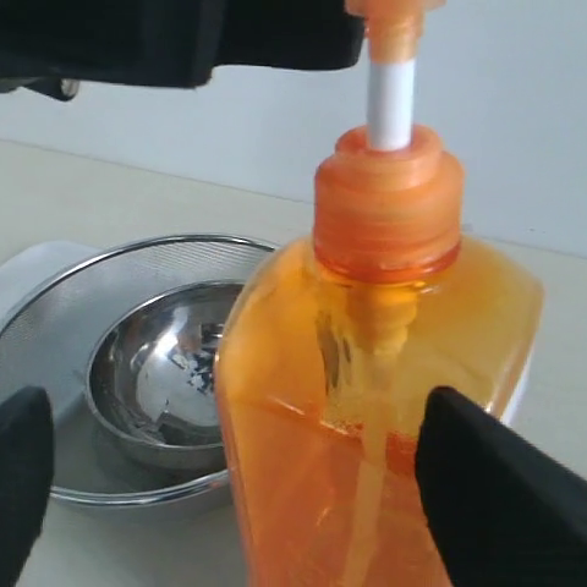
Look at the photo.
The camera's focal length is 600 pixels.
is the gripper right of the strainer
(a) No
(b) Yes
(b) Yes

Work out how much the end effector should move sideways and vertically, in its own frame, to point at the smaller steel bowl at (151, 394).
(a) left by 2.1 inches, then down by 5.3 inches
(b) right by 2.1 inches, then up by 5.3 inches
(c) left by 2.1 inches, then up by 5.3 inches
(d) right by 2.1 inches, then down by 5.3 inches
(a) left by 2.1 inches, then down by 5.3 inches

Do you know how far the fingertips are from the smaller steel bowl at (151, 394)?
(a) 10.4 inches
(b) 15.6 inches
(a) 10.4 inches

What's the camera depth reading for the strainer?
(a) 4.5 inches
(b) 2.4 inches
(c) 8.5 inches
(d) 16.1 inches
(d) 16.1 inches

